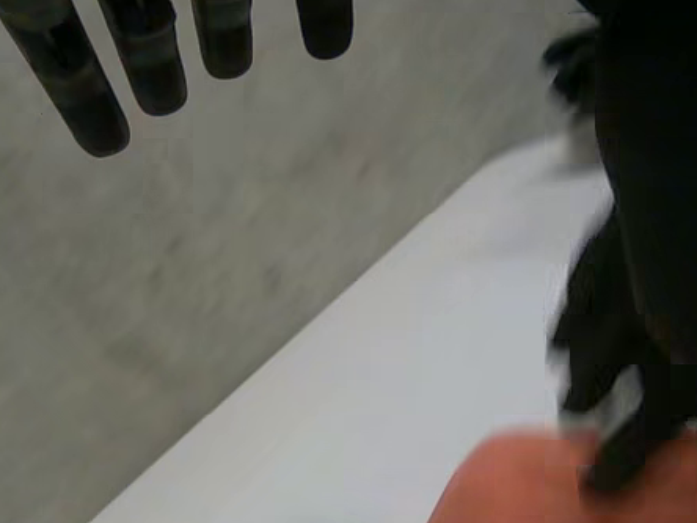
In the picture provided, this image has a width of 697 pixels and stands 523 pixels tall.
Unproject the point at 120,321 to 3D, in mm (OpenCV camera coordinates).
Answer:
(-229, 60, 614)

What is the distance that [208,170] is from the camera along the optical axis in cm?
69.0

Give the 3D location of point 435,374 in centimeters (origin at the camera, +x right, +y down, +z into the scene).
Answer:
(6.6, 8.6, 46.3)

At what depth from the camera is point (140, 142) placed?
0.647 meters

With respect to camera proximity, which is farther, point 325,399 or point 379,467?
point 325,399

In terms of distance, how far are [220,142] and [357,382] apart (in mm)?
334

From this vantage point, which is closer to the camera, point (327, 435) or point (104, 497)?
point (327, 435)

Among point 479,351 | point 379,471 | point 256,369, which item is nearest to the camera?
point 379,471

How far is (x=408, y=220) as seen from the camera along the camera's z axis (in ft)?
2.829

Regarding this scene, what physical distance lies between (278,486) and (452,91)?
27.00 inches

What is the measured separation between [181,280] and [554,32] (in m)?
0.838

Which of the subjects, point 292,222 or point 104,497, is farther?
point 292,222

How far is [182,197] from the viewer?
2.193ft

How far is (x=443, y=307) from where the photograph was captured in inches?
22.36

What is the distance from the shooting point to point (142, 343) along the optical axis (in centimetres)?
62.4

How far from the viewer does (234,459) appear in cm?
52.1

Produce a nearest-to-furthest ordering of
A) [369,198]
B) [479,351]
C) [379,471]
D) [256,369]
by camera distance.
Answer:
[379,471], [479,351], [256,369], [369,198]

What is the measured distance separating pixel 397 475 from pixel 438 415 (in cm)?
5.4

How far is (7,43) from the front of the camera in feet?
1.905

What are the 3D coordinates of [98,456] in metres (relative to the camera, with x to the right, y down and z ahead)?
(-0.243, 0.189, 0.586)

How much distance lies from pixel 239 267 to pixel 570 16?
83.7 centimetres

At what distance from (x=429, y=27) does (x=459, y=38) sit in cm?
6.2

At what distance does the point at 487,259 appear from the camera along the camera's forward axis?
60.6cm
